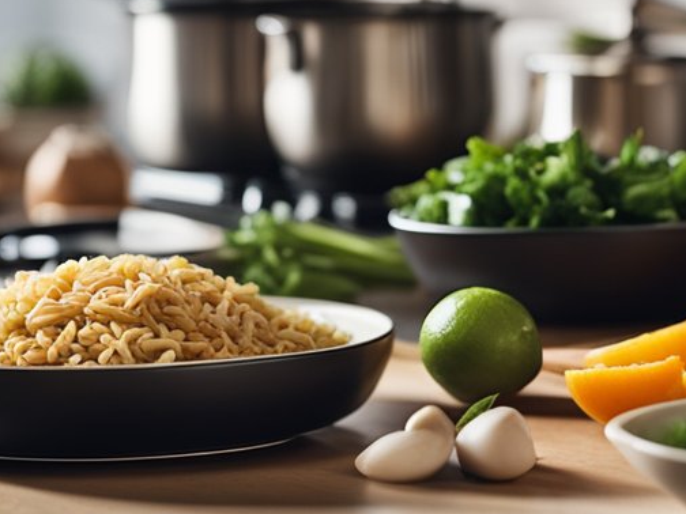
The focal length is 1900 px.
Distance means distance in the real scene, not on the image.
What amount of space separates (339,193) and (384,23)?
210mm

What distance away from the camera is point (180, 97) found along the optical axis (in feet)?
7.67

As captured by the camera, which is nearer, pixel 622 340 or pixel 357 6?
pixel 622 340

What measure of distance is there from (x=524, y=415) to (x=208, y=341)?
23cm

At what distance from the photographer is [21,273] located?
1.24 m

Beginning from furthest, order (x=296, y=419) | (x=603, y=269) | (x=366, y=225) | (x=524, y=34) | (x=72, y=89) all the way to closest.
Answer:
(x=72, y=89) → (x=524, y=34) → (x=366, y=225) → (x=603, y=269) → (x=296, y=419)

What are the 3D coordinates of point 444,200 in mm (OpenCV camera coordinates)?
(79, -44, 1483)

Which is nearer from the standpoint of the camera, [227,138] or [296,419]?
[296,419]

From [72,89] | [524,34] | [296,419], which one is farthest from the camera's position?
[72,89]

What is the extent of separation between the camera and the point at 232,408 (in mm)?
1117

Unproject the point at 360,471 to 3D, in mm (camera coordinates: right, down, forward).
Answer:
(10, 123, 1094)

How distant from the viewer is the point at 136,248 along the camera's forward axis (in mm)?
1832

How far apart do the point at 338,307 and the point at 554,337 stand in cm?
21

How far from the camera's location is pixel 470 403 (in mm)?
1241

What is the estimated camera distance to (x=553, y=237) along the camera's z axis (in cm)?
140

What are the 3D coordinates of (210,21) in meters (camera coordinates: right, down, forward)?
(-0.16, -0.28, 2.31)

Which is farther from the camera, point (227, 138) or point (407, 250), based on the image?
point (227, 138)

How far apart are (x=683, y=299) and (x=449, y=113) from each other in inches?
26.7

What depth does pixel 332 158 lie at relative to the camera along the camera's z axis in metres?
2.06

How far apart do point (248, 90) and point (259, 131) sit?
2.1 inches

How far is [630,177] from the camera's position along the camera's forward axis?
146 cm

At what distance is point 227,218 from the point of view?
2346 millimetres

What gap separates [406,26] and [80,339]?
0.98 metres
